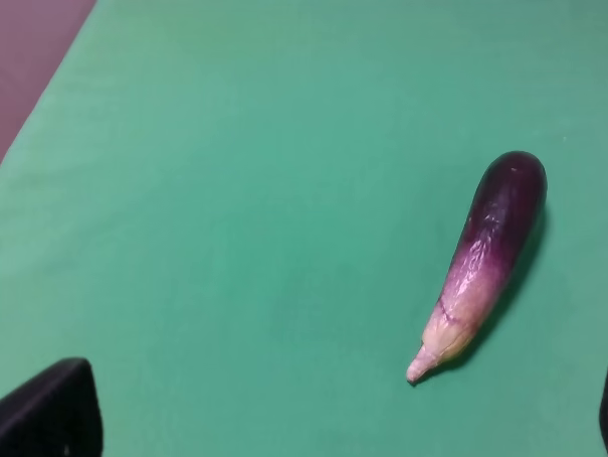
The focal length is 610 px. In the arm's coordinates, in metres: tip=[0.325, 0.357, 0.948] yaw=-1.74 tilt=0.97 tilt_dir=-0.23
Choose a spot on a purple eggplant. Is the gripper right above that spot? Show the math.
Purple eggplant: at (483, 260)
Where the gripper would land: below the picture
Offset right in the picture ~ 0.106 m
Offset up in the picture ~ 0.141 m
Picture right, in the arm's axes = (cos(yaw), sin(yaw)) = (cos(-1.74), sin(-1.74)) = (-0.168, -0.986)
Picture up, in the arm's axes = (-sin(yaw), cos(yaw)) = (0.986, -0.168)
Move = offset right * picture right + offset up * picture up = 0.106 * (-0.168, -0.986) + 0.141 * (0.986, -0.168) = (0.121, -0.128) m
Target = tip + move = (0.325, 0.357) + (0.121, -0.128) = (0.446, 0.229) m
Distance to move = sqrt(0.121**2 + (-0.128)**2) = 0.176 m
Lined up (within 0.02 m)? 0.176 >= 0.02, so no
